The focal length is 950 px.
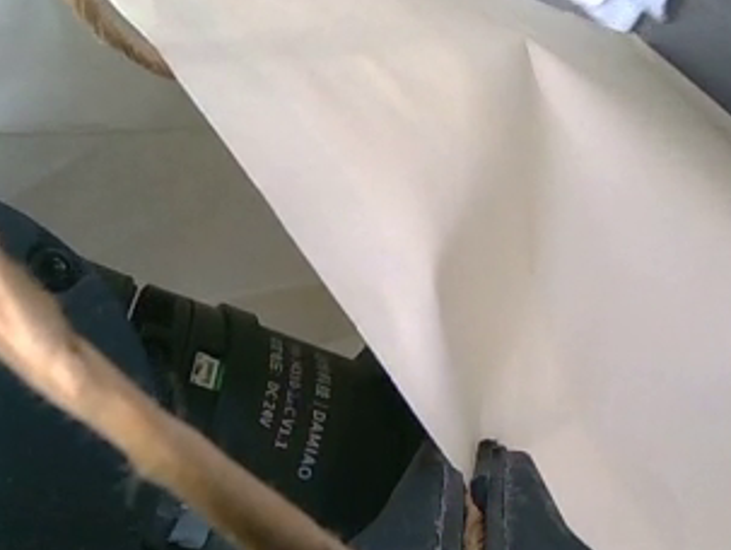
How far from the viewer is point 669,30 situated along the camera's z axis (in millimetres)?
374

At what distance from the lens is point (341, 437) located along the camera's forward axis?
0.614 ft

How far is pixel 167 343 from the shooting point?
185 mm

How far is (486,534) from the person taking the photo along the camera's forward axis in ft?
0.33

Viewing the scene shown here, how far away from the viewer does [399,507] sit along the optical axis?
110mm

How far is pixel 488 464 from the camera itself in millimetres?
128

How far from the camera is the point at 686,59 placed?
0.37 m

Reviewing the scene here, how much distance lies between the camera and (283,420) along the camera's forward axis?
0.18 meters

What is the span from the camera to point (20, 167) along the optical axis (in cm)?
26.7
